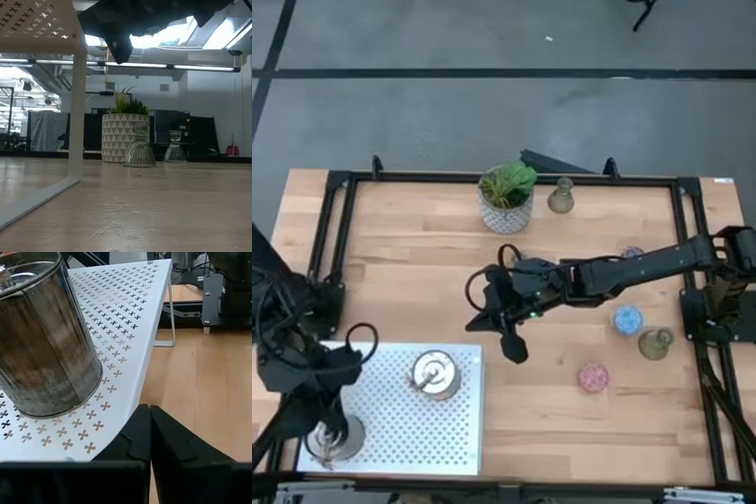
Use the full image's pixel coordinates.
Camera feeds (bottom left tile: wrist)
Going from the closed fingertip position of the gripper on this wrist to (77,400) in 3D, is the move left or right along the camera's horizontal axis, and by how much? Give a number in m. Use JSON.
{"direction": "left", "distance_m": 0.046}

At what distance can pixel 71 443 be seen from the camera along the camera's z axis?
145mm

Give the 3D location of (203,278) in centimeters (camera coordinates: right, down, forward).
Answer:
(18.6, -24.0, 54.0)

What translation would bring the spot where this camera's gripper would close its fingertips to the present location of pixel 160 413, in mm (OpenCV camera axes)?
(2, -3, -15)

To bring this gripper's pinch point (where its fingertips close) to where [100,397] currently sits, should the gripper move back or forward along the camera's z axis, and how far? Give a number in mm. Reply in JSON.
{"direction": "forward", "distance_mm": 58}

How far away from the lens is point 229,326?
403 millimetres

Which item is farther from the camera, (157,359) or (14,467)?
(157,359)

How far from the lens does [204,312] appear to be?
0.435m

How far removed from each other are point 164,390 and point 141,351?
0.573 feet

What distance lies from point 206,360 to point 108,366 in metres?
0.245

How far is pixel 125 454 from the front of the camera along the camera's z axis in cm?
6.2

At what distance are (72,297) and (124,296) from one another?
14.0 cm

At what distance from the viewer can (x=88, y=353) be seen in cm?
16.0

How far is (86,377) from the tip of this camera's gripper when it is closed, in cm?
6.7

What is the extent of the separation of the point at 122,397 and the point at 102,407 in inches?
0.63

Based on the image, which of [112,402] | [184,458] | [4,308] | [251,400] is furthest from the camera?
[251,400]

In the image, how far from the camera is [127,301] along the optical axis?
0.845ft

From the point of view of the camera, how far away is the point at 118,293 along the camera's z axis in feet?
0.906

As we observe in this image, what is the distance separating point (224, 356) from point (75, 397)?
0.994 feet

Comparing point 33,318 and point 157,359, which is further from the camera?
point 157,359

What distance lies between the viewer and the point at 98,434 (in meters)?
0.146

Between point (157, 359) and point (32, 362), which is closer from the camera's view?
point (32, 362)

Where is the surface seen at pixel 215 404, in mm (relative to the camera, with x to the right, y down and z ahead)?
(128, 37, 321)

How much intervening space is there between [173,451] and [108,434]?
0.084 m

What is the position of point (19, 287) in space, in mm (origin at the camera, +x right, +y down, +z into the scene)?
(-52, -44, 111)

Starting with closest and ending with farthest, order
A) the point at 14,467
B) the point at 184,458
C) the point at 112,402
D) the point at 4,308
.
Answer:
the point at 14,467 < the point at 184,458 < the point at 4,308 < the point at 112,402

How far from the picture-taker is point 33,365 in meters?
0.134
